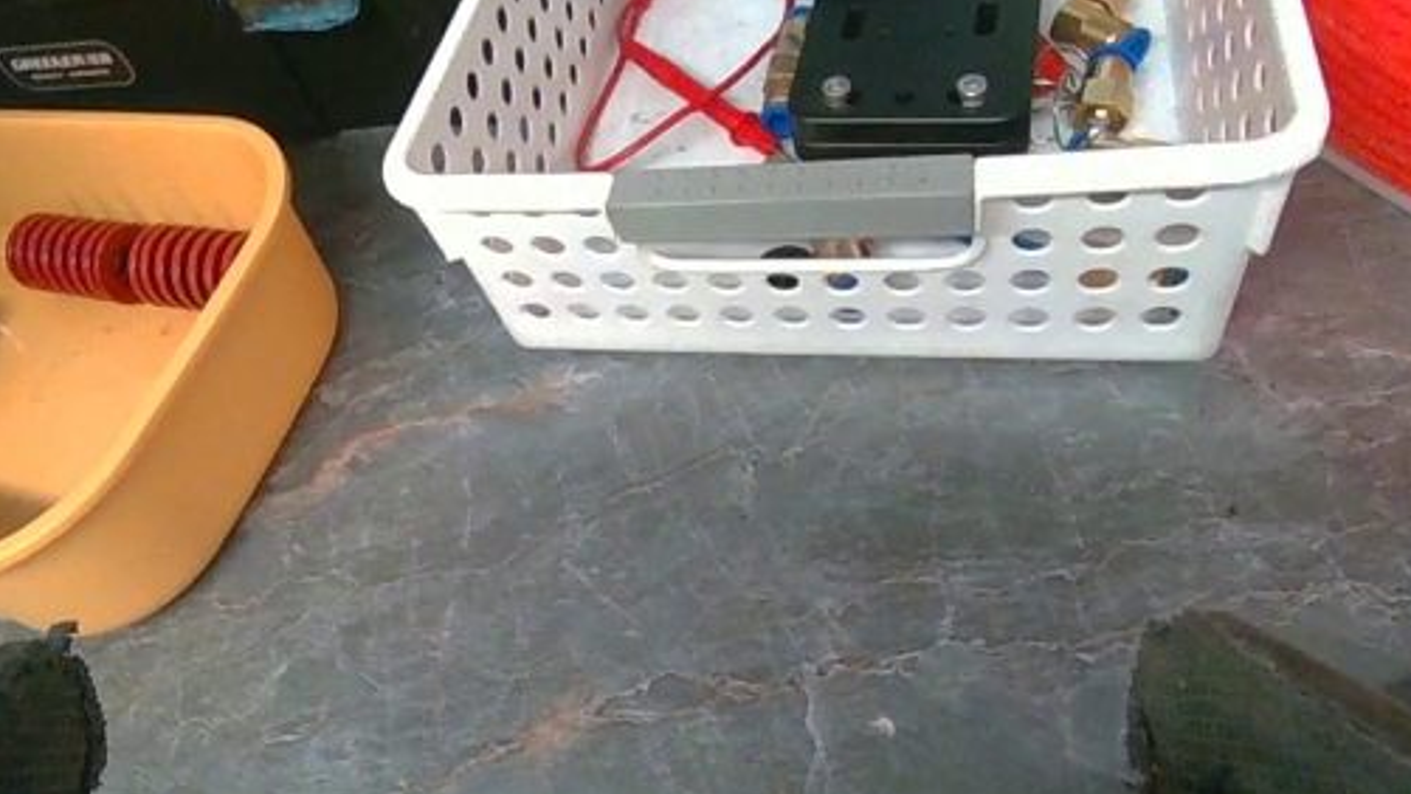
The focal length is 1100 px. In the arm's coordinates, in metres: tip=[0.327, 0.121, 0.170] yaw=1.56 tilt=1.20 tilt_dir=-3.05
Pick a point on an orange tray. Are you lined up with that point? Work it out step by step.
Orange tray: pixel (32, 536)
Spot straight below the gripper: below the picture
Error right in the picture ≈ -0.162 m
Error up in the picture ≈ 0.089 m
Picture right, in the arm's axes = (cos(yaw), sin(yaw)) = (cos(1.56), sin(1.56)) = (0.011, 1.000)
Picture up, in the arm's axes = (-sin(yaw), cos(yaw)) = (-1.000, 0.011)
Move = error right × picture right + error up × picture up = -0.162 × (0.011, 1.000) + 0.089 × (-1.000, 0.011) = (-0.091, -0.161) m
Target = tip + move = (0.327, 0.121) + (-0.091, -0.161) = (0.236, -0.040) m
Length of the move = √((-0.091)² + (-0.161)²) = 0.185 m
Lined up (within 0.02 m)? 0.185 ≥ 0.02, so no
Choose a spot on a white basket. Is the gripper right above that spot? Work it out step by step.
White basket: pixel (1108, 254)
Spot straight below the gripper: below the picture
Error right in the picture ≈ 0.090 m
Error up in the picture ≈ 0.129 m
Picture right, in the arm's axes = (cos(yaw), sin(yaw)) = (cos(1.56), sin(1.56)) = (0.011, 1.000)
Picture up, in the arm's axes = (-sin(yaw), cos(yaw)) = (-1.000, 0.011)
Move = error right × picture right + error up × picture up = 0.090 × (0.011, 1.000) + 0.129 × (-1.000, 0.011) = (-0.128, 0.091) m
Target = tip + move = (0.327, 0.121) + (-0.128, 0.091) = (0.199, 0.212) m
Length of the move = √((-0.128)² + 0.091²) = 0.157 m
Lined up (within 0.02 m)? 0.157 ≥ 0.02, so no
